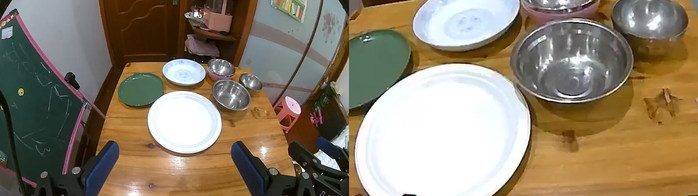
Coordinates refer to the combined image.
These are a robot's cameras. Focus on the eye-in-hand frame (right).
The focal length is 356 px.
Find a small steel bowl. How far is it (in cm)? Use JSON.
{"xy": [650, 19], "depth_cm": 50.3}
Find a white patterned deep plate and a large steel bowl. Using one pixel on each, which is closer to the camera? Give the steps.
White patterned deep plate: pixel (466, 15), depth ≈ 58.4 cm
Large steel bowl: pixel (571, 60), depth ≈ 49.2 cm
Comparison: 49.2 < 58.4
Answer: large steel bowl
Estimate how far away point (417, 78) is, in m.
0.479
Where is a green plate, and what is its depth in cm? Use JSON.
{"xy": [363, 69], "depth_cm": 51.8}
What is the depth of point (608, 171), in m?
0.392
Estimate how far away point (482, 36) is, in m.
0.544
